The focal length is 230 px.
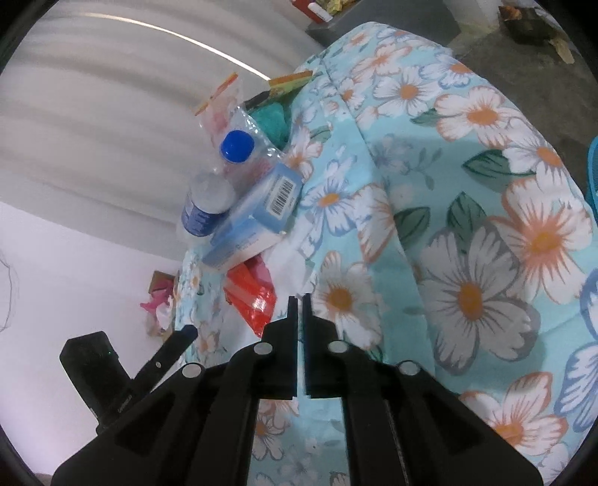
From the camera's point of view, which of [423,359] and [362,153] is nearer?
[423,359]

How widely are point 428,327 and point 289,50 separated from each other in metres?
1.075

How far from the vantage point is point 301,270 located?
0.172 m

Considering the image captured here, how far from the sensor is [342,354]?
75mm

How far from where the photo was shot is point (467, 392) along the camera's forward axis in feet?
0.229

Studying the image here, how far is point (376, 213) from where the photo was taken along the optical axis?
0.448 feet

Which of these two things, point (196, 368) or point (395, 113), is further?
point (395, 113)

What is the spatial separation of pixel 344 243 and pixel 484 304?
94 mm

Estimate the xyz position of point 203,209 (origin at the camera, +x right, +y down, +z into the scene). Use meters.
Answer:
(-0.113, -0.046, 0.258)

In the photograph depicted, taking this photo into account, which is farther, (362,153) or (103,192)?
(103,192)

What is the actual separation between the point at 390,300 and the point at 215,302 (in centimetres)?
24.5

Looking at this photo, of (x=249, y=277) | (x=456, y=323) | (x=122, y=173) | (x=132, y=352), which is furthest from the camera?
(x=132, y=352)

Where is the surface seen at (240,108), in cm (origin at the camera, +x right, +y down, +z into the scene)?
(-6.2, -15.1, 21.2)

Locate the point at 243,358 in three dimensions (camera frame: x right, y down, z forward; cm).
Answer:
(-1.9, 3.9, 7.3)

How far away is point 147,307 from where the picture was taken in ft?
3.979

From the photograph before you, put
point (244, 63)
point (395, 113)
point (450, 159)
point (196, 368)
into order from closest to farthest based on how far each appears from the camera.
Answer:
point (196, 368) → point (450, 159) → point (395, 113) → point (244, 63)

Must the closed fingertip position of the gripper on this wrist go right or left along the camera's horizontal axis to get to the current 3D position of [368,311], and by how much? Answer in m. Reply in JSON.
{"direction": "right", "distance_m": 0.039}

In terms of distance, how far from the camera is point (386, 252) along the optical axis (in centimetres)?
12.3

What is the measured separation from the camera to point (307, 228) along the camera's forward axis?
17.9 cm

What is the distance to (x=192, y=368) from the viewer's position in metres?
0.067

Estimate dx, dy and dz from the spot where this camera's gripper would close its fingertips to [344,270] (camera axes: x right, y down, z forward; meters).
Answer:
(0.029, -0.023, 0.013)

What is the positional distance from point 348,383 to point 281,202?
14.8 centimetres

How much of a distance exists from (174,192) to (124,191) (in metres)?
0.342

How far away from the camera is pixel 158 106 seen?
0.799 meters

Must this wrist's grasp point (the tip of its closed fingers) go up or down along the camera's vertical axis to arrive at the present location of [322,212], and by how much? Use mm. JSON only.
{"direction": "up", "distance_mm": 63}

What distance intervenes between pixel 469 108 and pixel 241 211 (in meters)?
0.200

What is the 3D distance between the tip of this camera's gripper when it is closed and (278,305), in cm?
5.5
